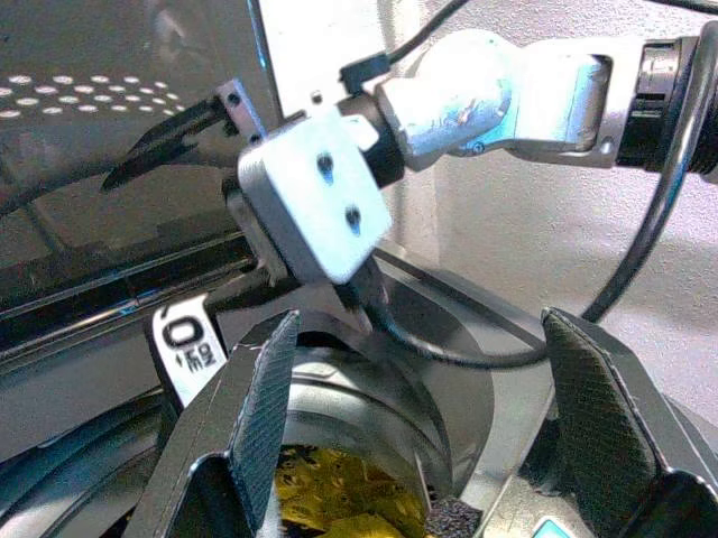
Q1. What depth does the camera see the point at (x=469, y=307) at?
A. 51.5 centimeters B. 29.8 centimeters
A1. B. 29.8 centimeters

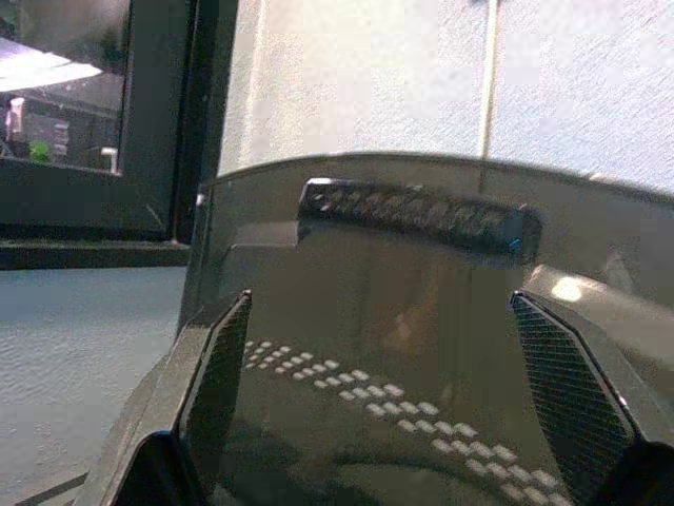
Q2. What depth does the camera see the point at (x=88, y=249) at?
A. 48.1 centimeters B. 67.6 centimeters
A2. A. 48.1 centimeters

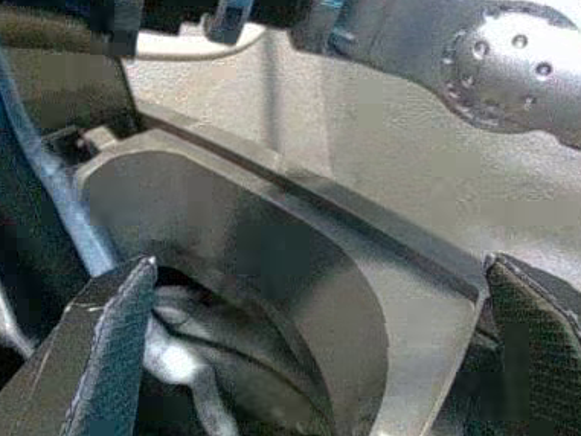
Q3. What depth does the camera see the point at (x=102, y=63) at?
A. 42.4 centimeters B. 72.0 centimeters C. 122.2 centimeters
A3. A. 42.4 centimeters

